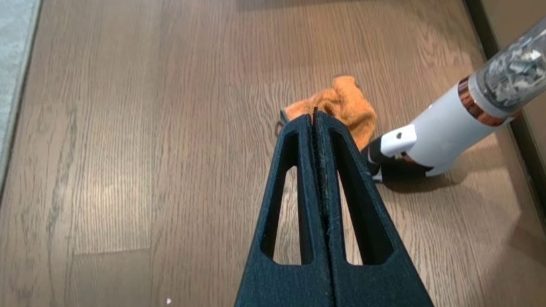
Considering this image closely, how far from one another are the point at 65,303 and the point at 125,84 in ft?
1.330

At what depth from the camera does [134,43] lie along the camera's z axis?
0.878m

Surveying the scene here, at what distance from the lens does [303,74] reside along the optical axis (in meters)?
0.830

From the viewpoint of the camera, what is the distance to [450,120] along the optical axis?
556mm

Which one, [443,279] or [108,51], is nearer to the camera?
[443,279]

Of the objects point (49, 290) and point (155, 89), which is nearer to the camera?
point (49, 290)

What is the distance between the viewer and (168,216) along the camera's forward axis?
2.365 feet

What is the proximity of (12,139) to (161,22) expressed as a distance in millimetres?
367

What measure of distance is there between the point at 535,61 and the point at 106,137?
2.235 ft

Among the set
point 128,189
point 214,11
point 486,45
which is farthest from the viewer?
point 214,11

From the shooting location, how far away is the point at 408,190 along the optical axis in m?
0.720

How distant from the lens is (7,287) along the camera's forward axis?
68.6 centimetres

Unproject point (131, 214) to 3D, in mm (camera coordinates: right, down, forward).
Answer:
(-238, 101, 726)

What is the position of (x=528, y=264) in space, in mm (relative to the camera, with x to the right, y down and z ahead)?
(394, 171, 660)

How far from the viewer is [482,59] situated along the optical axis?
82.8cm

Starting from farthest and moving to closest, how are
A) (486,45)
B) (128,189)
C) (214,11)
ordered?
(214,11)
(486,45)
(128,189)

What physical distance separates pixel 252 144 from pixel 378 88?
262 millimetres

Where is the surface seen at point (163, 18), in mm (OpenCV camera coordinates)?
(-234, -286, 905)

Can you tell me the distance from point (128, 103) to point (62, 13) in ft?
0.958

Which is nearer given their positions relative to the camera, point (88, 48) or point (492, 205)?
point (492, 205)

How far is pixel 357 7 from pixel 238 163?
1.406ft

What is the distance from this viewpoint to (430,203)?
70.9cm

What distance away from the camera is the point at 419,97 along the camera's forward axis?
79.7 centimetres
